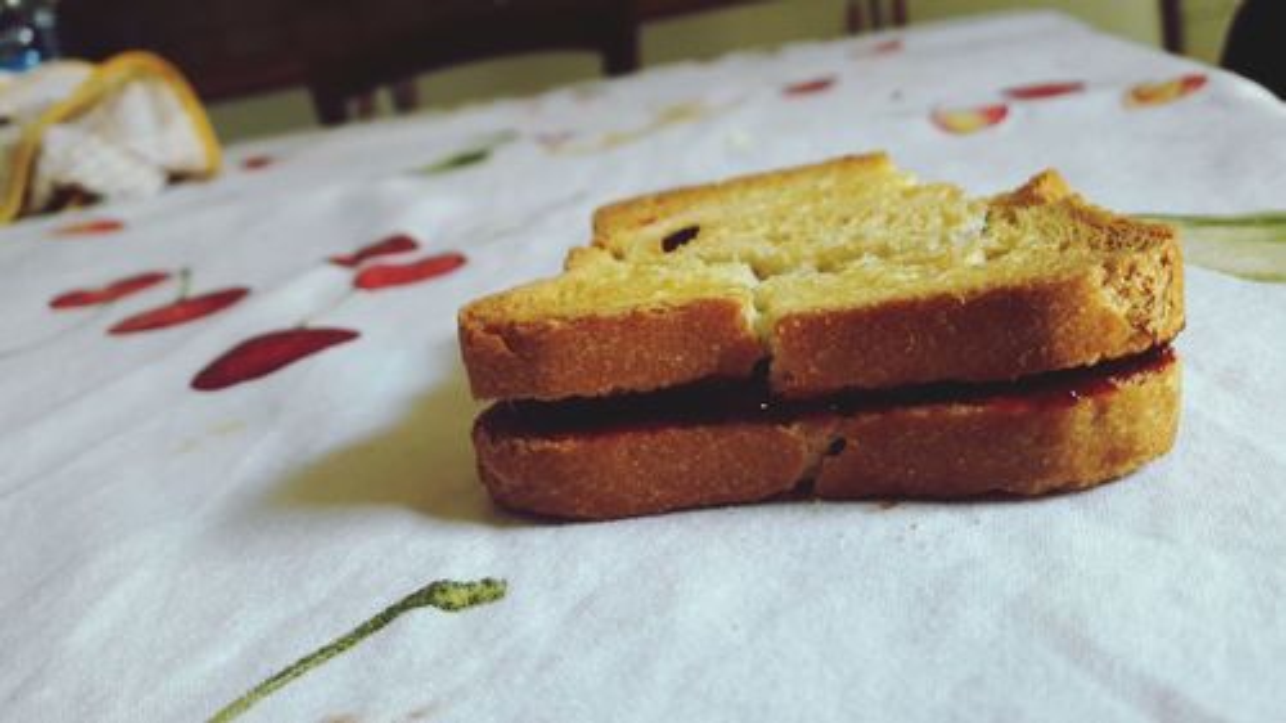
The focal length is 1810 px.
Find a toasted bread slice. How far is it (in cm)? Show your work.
Position in the image: (832, 289)
Edges: (461, 315), (1176, 263)
Apparent size = sqrt((1176 - 461)^2 + (315 - 263)^2) = 717 px
Actual size ≈ 10.3 cm
Distance from the camera = focal length * actual size / apparent size = 1810 * 10.3 / 717 = 26.0 cm
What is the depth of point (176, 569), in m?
0.266
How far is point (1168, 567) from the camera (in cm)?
22.3
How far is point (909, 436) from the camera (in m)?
0.246
